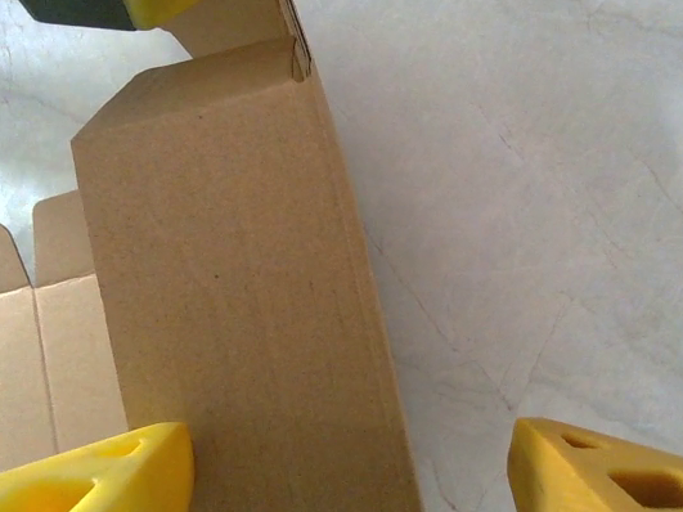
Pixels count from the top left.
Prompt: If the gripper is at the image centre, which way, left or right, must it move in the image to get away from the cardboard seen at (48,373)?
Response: right

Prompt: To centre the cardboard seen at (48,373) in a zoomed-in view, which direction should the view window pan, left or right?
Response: left

